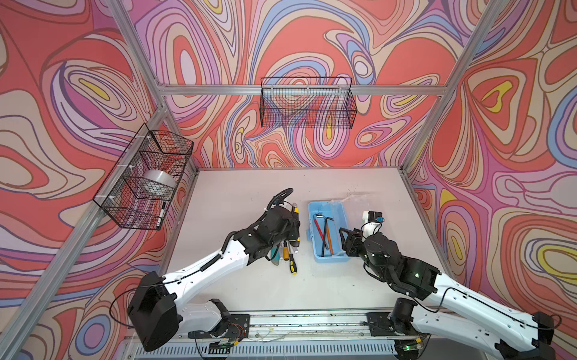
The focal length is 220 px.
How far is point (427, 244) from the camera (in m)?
0.96
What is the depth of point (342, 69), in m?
0.90
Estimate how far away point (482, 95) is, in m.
0.77
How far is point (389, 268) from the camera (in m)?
0.52
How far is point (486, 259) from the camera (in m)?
0.75
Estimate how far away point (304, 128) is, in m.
1.10
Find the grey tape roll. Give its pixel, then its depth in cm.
(159, 184), 70.9 cm
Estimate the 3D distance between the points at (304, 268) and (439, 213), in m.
0.66
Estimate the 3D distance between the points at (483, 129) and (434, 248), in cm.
49.7
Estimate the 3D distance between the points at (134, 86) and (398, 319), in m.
1.18
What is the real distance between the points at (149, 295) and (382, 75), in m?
1.06
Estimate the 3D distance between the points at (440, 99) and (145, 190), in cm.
121.4
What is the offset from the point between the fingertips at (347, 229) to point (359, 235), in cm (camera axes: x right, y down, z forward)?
1.3, 0.0, -9.1
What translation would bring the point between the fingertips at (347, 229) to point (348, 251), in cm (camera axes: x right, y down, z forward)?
-2.1, 4.7, -9.6
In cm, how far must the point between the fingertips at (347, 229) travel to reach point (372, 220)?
13.3
